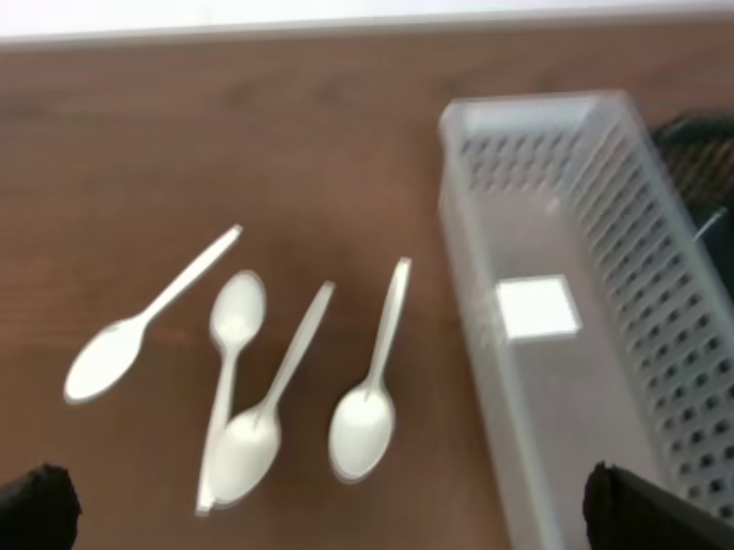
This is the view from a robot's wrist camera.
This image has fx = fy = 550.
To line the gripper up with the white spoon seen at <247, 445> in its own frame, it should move 0.048 m left and 0.157 m down.
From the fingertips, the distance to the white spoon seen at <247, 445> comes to 0.254 m.
